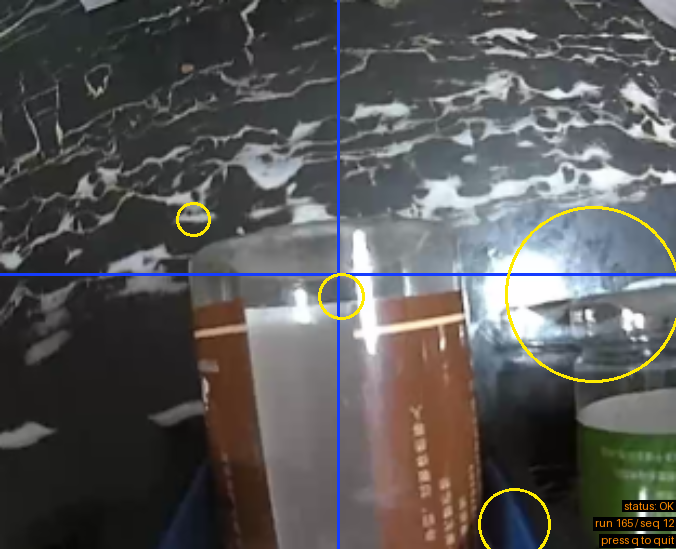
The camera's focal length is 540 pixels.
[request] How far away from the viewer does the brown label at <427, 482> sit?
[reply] 90 millimeters.
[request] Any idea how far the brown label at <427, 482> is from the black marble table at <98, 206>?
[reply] 122 millimeters.
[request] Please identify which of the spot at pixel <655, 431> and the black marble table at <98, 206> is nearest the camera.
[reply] The spot at pixel <655, 431>.
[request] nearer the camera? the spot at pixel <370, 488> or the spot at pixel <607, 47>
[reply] The spot at pixel <370, 488>.
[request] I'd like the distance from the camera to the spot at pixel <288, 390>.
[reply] 90 millimeters.
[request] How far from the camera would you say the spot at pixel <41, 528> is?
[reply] 140 millimeters.
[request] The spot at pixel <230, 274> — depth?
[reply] 97 millimeters.
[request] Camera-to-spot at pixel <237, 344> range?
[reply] 95 millimeters.
